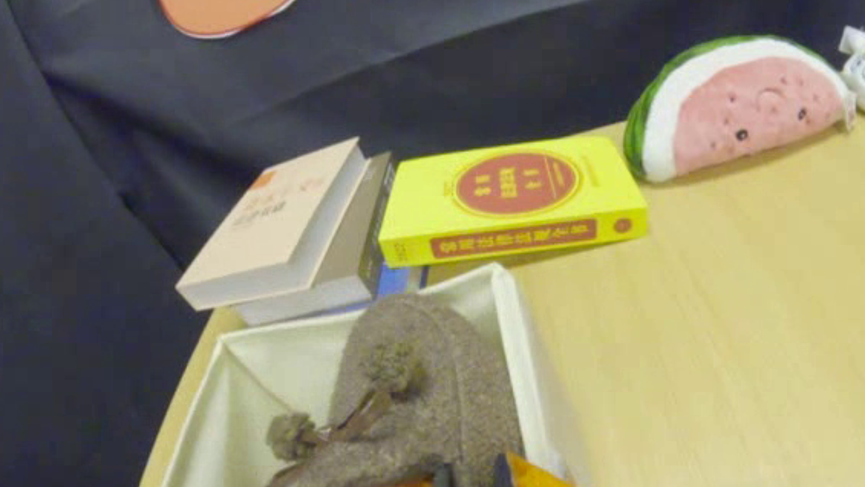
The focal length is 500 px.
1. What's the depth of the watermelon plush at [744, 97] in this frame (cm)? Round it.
About 47cm
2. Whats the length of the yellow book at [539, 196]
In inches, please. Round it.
About 11in
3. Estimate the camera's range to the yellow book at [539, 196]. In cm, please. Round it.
About 50cm
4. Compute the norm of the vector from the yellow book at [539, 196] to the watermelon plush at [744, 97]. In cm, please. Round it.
About 27cm
